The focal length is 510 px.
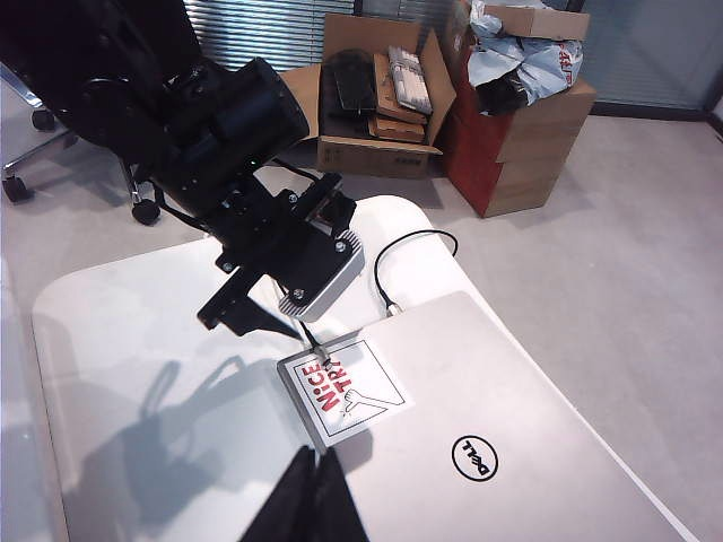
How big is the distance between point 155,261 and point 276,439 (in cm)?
25.3

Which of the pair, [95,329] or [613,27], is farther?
[613,27]

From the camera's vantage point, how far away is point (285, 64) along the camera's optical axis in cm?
226.8

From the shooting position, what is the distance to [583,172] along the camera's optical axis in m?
2.135

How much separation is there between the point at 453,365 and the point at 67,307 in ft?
1.268

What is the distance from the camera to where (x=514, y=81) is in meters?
1.455

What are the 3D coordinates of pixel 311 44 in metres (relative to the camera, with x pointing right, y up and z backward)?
(-0.244, 0.967, -2.218)

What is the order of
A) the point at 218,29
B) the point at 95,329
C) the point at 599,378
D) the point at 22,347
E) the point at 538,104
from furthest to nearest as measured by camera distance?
the point at 218,29
the point at 538,104
the point at 599,378
the point at 95,329
the point at 22,347

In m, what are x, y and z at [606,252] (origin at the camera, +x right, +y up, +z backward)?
(0.821, 0.058, -1.779)

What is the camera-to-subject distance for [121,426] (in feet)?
1.430

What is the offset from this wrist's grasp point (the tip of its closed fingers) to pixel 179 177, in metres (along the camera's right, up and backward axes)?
(-0.119, 0.099, -0.253)

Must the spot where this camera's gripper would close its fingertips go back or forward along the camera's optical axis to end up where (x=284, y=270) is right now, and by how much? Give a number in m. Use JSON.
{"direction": "forward", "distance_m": 0.276}

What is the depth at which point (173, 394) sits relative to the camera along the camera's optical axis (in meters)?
0.462

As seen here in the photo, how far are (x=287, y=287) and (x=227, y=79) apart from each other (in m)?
0.143

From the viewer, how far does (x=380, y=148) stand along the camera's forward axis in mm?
1770

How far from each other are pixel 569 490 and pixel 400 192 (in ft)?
4.977

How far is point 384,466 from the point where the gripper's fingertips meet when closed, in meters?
0.354

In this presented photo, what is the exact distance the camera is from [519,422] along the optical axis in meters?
0.470

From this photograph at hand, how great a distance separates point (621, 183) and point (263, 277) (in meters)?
1.958

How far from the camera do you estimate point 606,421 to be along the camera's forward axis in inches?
51.28

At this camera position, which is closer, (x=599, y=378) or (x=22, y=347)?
(x=22, y=347)

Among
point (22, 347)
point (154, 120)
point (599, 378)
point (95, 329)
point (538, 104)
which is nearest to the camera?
point (154, 120)

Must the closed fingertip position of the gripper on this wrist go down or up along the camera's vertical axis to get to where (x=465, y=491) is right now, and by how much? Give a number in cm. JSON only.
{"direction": "down", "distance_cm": 14.4}

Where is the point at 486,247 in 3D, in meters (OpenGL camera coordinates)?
(0.396, 0.072, -1.717)

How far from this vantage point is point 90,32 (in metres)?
0.285

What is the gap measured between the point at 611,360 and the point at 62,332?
137.4 centimetres

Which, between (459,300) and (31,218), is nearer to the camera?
(459,300)
